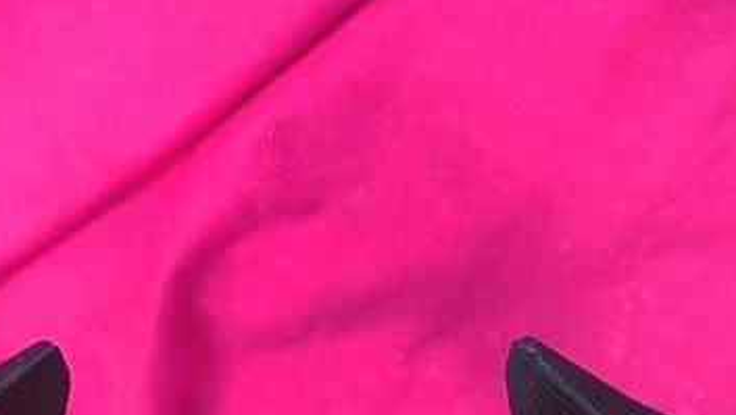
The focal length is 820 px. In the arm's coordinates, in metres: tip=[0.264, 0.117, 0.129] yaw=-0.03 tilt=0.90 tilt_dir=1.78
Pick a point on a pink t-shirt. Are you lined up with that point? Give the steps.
Pink t-shirt: at (330, 71)
Going straight down, the gripper lands at: (400, 313)
Gap right in the picture ≈ -0.021 m
Gap up in the picture ≈ 0.076 m
Picture right, in the arm's axes = (cos(yaw), sin(yaw)) = (cos(-0.03), sin(-0.03)) = (1.000, -0.030)
Picture up, in the arm's axes = (-sin(yaw), cos(yaw)) = (0.030, 1.000)
Move = gap right * picture right + gap up * picture up = -0.021 * (1.000, -0.030) + 0.076 * (0.030, 1.000) = (-0.019, 0.077) m
New position = tip + move = (0.264, 0.117) + (-0.019, 0.077) = (0.245, 0.194) m
Length of the move = sqrt((-0.019)^2 + 0.077^2) = 0.079 m
Lined up (within 0.02 m)? 0.079 >= 0.02, so no
